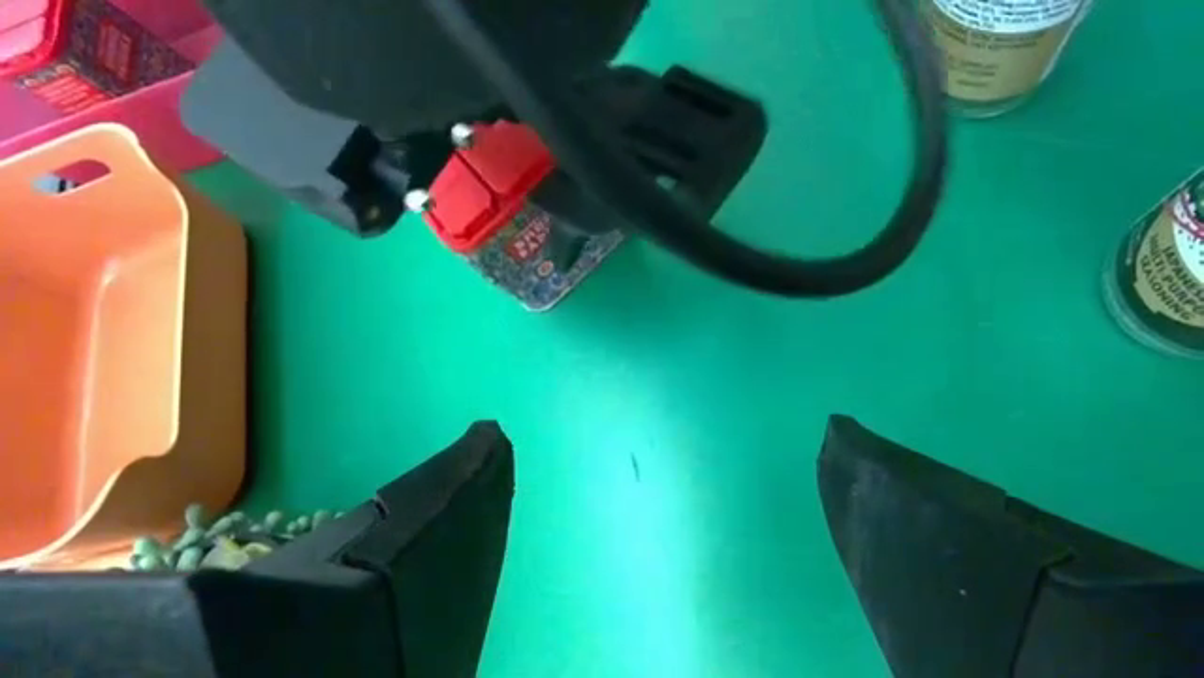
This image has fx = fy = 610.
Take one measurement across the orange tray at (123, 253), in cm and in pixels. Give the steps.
Physical size ≈ 19.7 cm
Edge pixels: (123, 129), (123, 547)
Size in pixels = 547 - 129 = 418 px
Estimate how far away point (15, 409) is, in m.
0.329
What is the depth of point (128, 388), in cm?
35.3
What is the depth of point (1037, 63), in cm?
23.5
